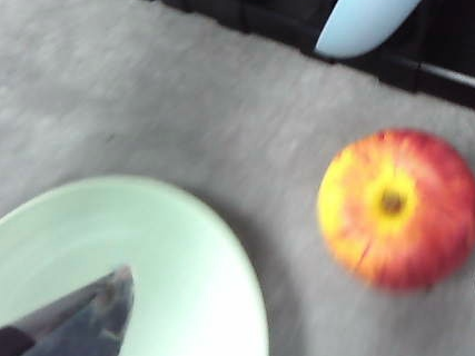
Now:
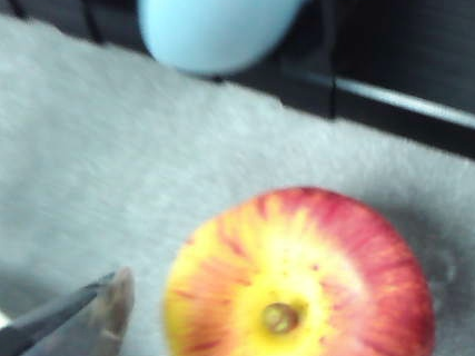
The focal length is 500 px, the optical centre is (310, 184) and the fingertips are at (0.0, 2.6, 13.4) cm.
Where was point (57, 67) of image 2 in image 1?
[215, 49]
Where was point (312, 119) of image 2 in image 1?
[400, 92]
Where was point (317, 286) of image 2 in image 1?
[414, 182]
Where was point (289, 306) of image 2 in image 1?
[397, 193]
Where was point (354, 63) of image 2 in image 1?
[434, 52]
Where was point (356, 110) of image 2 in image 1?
[433, 86]
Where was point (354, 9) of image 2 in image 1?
[439, 10]
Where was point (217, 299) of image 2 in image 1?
[356, 187]
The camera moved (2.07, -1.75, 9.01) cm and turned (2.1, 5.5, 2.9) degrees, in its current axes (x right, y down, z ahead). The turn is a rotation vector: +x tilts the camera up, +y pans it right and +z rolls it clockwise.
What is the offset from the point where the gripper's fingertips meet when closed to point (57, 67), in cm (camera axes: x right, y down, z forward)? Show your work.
Same point in image 1: (215, 49)
Lens distortion: small
Corrected for the turn = (215, 49) rotated by (-2.1, -5.5, -2.9) degrees = (159, 72)
Shift in x = 159 − 57 = 102 px
Pixels from centre = 159 − 310 = -151 px
Depth = (focal length × move right − pixels from centre × move ahead) ÷ shift = (500 × 2.07 − (-151) × 9.01) ÷ 102 = (1035 − (-1360.51)) ÷ 102 = 2395.51 ÷ 102 = 23.5 cm
Right of the camera = (x − centre x) × depth ÷ focal length = (57 − 310) × 23.5 ÷ 500 = -11.9 cm
Down from the camera = (y − centre y) × depth ÷ focal length = (67 − 184) × 23.5 ÷ 500 = -5.5 cm
Offset = (right, down, depth) − fingertips = (-11.9, -5.5, 23.5) − (0.0, 2.6, 13.4) = (-11.9, -8.1, 10.1) cm
If I closed now, would that point be between the fingertips? no
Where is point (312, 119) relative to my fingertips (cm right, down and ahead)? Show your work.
Same point in image 1: (400, 92)
Lens distortion: small
Corrected for the turn = (400, 92) rotated by (-2.1, -5.5, -2.9) degrees = (347, 109)
Shift in x = 347 − 312 = 35 px
Pixels from centre = 347 − 310 = 37 px
Depth = (focal length × move right − pixels from centre × move ahead) ÷ shift = (500 × 2.07 − 37 × 9.01) ÷ 35 = (1035 − 333.37) ÷ 35 = 701.63 ÷ 35 = 20.0 cm
Right of the camera = (x − centre x) × depth ÷ focal length = (312 − 310) × 20.0 ÷ 500 = 0.1 cm
Down from the camera = (y − centre y) × depth ÷ focal length = (119 − 184) × 20.0 ÷ 500 = -2.6 cm
Offset = (right, down, depth) − fingertips = (0.1, -2.6, 20.0) − (0.0, 2.6, 13.4) = (0.1, -5.2, 6.6) cm
If I closed now, would that point be between the fingertips? no
